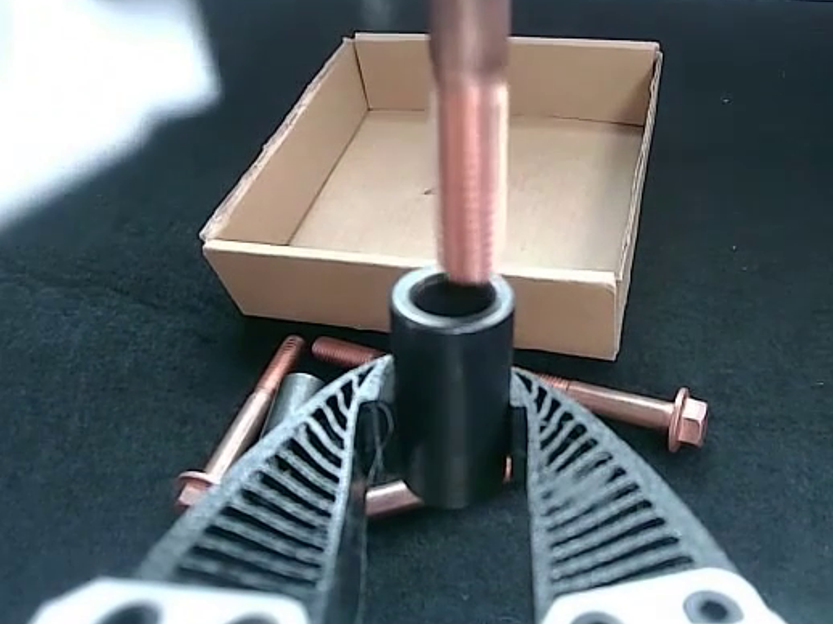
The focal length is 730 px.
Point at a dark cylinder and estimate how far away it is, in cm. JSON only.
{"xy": [449, 328], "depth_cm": 10.5}
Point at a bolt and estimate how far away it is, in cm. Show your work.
Pixel: (248, 415)
Edge pixels: (177, 507), (301, 348)
Apparent size = √((301 − 177)² + (507 − 348)²) = 202 px
Real size ≈ 6.7 cm
Depth = focal length × real size ÷ apparent size = 730 × 6.7 ÷ 202 = 24.2 cm
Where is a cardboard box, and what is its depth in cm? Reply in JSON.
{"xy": [332, 264], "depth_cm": 25.9}
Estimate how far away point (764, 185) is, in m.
0.33
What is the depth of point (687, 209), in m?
0.33
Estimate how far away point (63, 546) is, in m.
0.24
